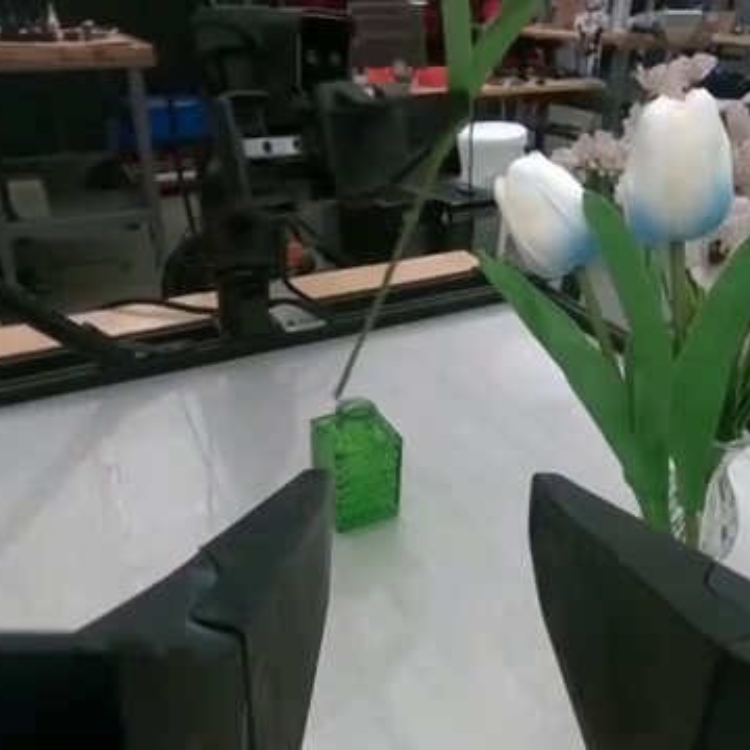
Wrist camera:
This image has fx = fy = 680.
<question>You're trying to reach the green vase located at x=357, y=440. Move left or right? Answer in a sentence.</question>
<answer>Measured against the claw, the green vase located at x=357, y=440 lies left.</answer>
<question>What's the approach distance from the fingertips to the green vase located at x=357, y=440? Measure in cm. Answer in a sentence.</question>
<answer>The remaining forward travel before the fingers are even with the green vase located at x=357, y=440 is 33.1 cm.</answer>
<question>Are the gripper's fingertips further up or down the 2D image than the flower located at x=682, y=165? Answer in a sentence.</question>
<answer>In the 2D image, the gripper's fingertips appear further down.</answer>
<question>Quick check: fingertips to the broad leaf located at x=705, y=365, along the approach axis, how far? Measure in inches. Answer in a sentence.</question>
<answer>The remaining forward travel before the fingers are even with the broad leaf located at x=705, y=365 is 4.3 in.</answer>
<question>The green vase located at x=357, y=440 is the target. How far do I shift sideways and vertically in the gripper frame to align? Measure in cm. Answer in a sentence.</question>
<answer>The alignment correction needed for the green vase located at x=357, y=440 in the gripper's own frame is 2.2 cm left and 15.1 cm down.</answer>
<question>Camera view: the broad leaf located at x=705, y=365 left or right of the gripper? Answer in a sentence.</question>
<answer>For alignment with the broad leaf located at x=705, y=365, the direction of travel is right.</answer>
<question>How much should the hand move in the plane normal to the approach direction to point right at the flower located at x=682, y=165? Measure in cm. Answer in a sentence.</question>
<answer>The alignment correction needed for the flower located at x=682, y=165 in the end effector's frame is 8.4 cm right and 4.5 cm up.</answer>
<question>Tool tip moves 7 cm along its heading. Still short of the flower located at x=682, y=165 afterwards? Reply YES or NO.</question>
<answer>YES.</answer>
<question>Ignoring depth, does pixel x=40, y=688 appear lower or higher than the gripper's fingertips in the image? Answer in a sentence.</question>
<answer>Pixel x=40, y=688 is lower in the image.</answer>
